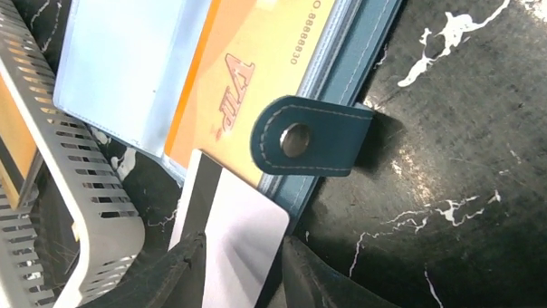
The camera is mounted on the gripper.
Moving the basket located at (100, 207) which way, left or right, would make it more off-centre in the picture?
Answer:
Left
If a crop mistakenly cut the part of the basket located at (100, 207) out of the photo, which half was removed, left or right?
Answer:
Left
